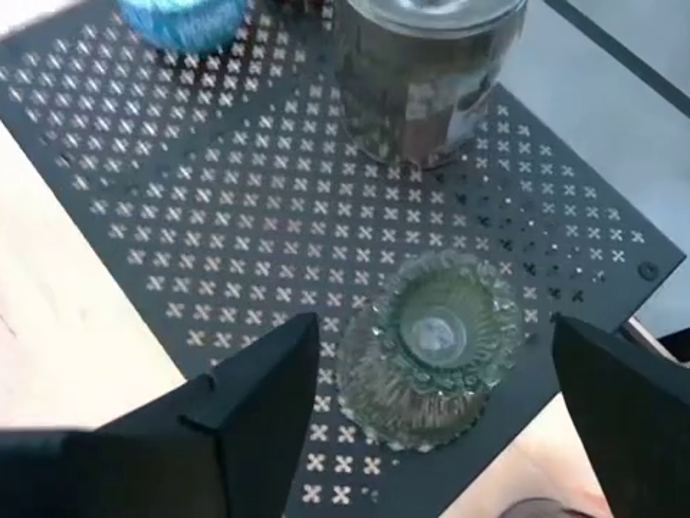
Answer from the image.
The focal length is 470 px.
Question: Seen through the front of a slide of this image, which side holds the light blue floral-patterned round holder @ <187, 26>, right or left? Return JSON.
Answer: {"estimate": "left"}

Question: Which vertical edge of the picture, left or right, is furthest from the light blue floral-patterned round holder @ <187, 26>? Return JSON.
Answer: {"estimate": "right"}

